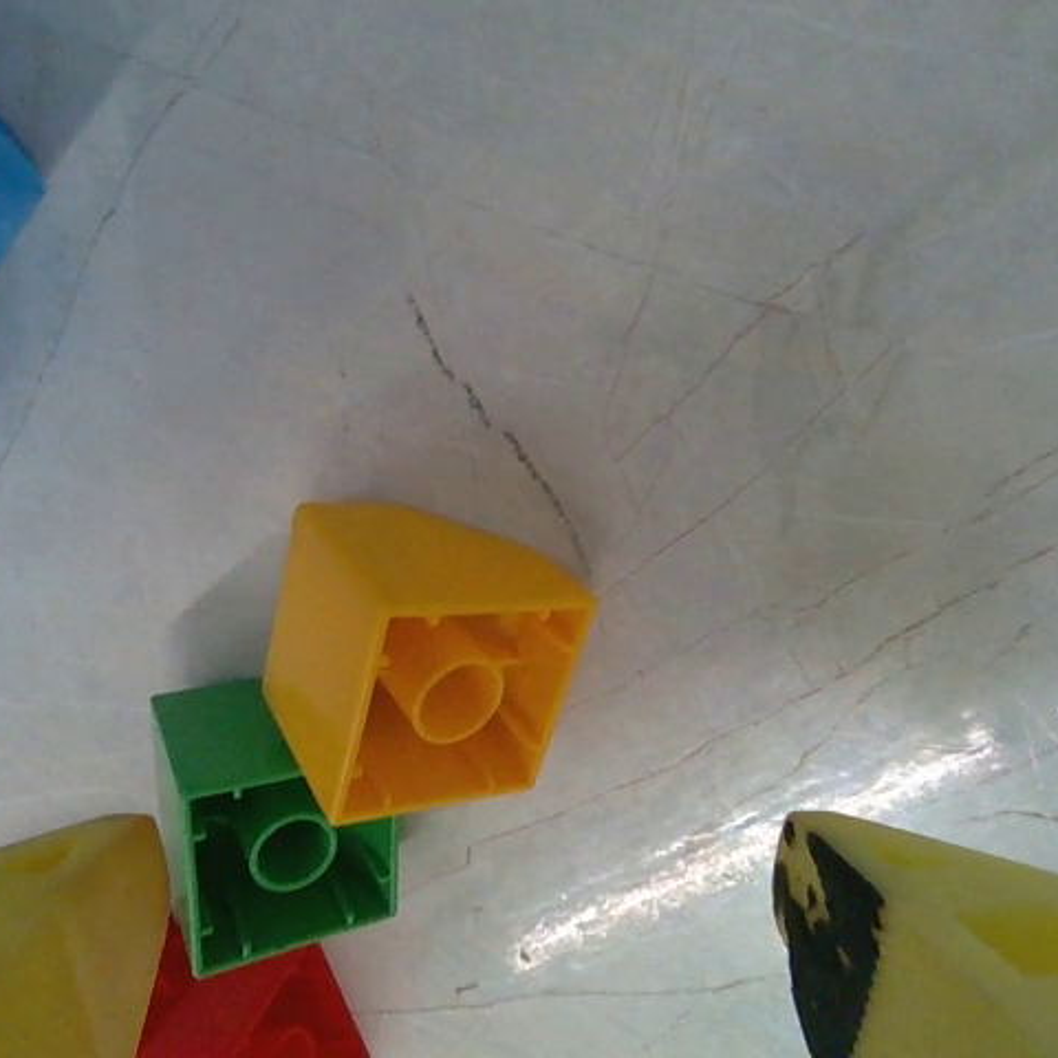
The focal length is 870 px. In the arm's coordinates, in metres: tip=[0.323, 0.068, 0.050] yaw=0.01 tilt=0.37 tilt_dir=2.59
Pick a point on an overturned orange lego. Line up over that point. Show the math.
Overturned orange lego: at (422, 662)
Where the gripper would land: (533, 732)
Error right in the picture ~ -0.011 m
Error up in the picture ~ 0.014 m
Picture right, in the arm's axes = (cos(yaw), sin(yaw)) = (cos(0.01), sin(0.01)) = (1.000, 0.010)
Picture up, in the arm's axes = (-sin(yaw), cos(yaw)) = (-0.010, 1.000)
Move = error right * picture right + error up * picture up = -0.011 * (1.000, 0.010) + 0.014 * (-0.010, 1.000) = (-0.011, 0.014) m
New position = tip + move = (0.323, 0.068) + (-0.011, 0.014) = (0.312, 0.082) m
Distance to move = sqrt((-0.011)**2 + 0.014**2) = 0.018 m
Lined up to begin with (within 0.02 m)? 0.018 < 0.02, so yes
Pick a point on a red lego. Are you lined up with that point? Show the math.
Red lego: at (234, 1012)
Where the gripper would land: (533, 732)
Error right in the picture ~ -0.050 m
Error up in the picture ~ -0.059 m
Picture right, in the arm's axes = (cos(yaw), sin(yaw)) = (cos(0.01), sin(0.01)) = (1.000, 0.010)
Picture up, in the arm's axes = (-sin(yaw), cos(yaw)) = (-0.010, 1.000)
Move = error right * picture right + error up * picture up = -0.050 * (1.000, 0.010) + (-0.059) * (-0.010, 1.000) = (-0.049, -0.059) m
New position = tip + move = (0.323, 0.068) + (-0.049, -0.059) = (0.274, 0.009) m
Distance to move = sqrt((-0.049)**2 + (-0.059)**2) = 0.077 m
Lined up (within 0.02 m)? 0.077 >= 0.02, so no
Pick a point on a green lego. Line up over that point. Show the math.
Green lego: at (278, 827)
Where the gripper would land: (533, 732)
Error right in the picture ~ -0.034 m
Error up in the picture ~ -0.016 m
Picture right, in the arm's axes = (cos(yaw), sin(yaw)) = (cos(0.01), sin(0.01)) = (1.000, 0.010)
Picture up, in the arm's axes = (-sin(yaw), cos(yaw)) = (-0.010, 1.000)
Move = error right * picture right + error up * picture up = -0.034 * (1.000, 0.010) + (-0.016) * (-0.010, 1.000) = (-0.034, -0.016) m
New position = tip + move = (0.323, 0.068) + (-0.034, -0.016) = (0.289, 0.052) m
Distance to move = sqrt((-0.034)**2 + (-0.016)**2) = 0.038 m
Lined up to begin with (within 0.02 m)? 0.038 >= 0.02, so no
